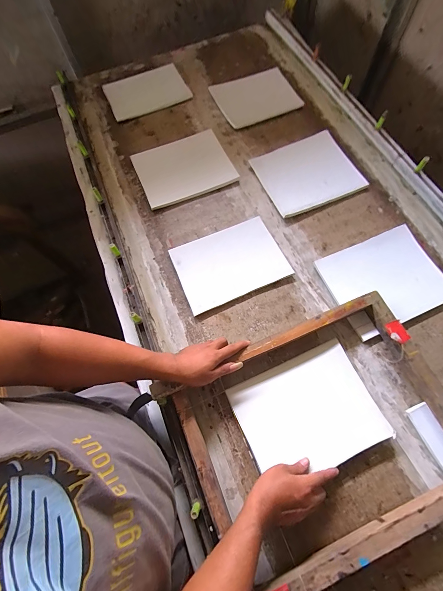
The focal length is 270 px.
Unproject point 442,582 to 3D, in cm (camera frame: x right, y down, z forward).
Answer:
(37.4, 48.4, 46.2)

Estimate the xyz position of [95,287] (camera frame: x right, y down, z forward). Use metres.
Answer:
(-0.720, -0.048, 1.564)

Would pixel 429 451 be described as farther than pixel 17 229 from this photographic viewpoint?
No

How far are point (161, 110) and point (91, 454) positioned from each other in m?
0.957

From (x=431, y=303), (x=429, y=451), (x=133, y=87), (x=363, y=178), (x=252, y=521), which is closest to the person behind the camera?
(x=252, y=521)

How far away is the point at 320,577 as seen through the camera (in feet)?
1.423

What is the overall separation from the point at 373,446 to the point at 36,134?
63.51 inches

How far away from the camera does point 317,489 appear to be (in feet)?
1.570

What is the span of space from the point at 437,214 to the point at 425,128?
56.1 cm

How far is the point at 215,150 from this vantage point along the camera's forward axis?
2.701ft

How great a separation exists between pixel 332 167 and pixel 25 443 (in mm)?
873

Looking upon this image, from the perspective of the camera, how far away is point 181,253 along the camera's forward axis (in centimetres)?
70.3

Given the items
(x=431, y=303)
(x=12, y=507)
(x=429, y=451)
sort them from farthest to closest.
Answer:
1. (x=431, y=303)
2. (x=429, y=451)
3. (x=12, y=507)

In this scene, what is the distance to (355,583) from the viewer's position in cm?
46.7

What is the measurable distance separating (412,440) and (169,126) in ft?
3.386

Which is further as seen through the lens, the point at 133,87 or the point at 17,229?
the point at 17,229

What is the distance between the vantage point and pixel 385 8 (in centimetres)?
95.9

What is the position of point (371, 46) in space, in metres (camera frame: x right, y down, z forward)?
(0.592, -0.981, 1.077)

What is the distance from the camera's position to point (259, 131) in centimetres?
84.7

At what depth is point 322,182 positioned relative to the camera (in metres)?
0.760

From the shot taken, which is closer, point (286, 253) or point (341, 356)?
point (341, 356)

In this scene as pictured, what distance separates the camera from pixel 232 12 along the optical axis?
1168mm

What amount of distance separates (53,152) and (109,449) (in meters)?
1.413
